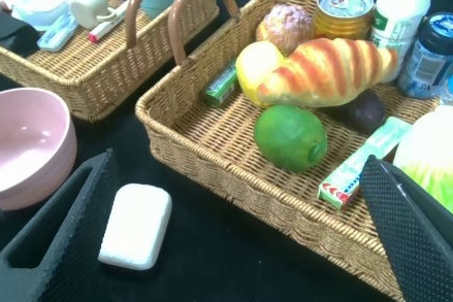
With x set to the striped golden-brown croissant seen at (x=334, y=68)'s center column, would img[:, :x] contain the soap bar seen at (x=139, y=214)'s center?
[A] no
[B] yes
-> B
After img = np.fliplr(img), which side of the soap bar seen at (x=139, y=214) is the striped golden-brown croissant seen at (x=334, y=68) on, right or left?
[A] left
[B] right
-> A
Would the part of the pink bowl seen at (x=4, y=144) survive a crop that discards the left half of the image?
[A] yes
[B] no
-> B
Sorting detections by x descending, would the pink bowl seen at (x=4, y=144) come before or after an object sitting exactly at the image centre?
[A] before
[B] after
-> B
